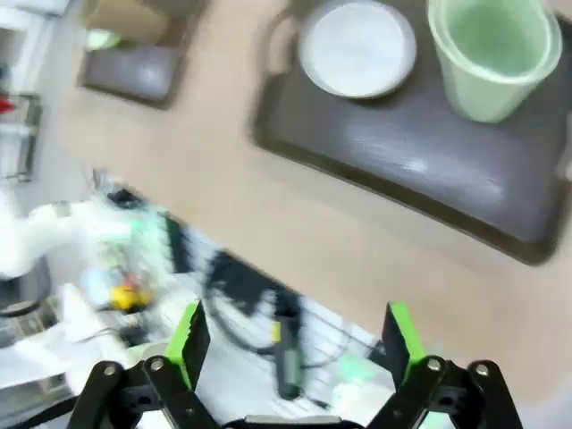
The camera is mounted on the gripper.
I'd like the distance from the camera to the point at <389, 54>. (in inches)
11.8

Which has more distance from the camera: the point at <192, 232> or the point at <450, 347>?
point at <192, 232>

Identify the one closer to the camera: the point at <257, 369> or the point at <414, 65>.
point at <414, 65>

